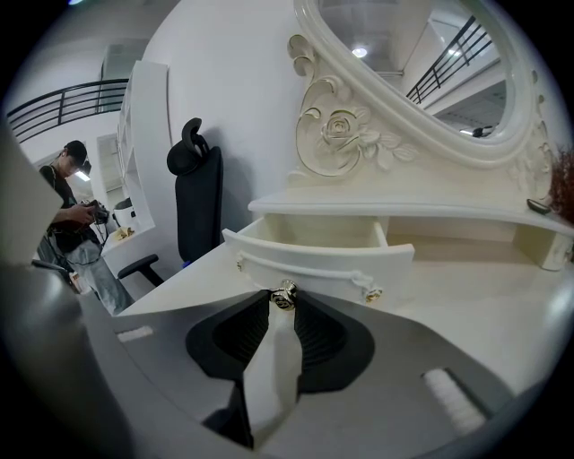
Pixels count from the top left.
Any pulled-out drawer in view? Yes
